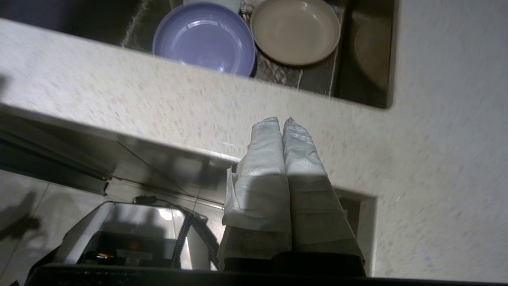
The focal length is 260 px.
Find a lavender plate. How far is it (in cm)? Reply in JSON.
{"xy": [204, 37], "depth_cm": 51.1}
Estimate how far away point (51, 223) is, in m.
1.020
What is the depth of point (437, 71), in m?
0.310
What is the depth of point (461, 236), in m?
0.247
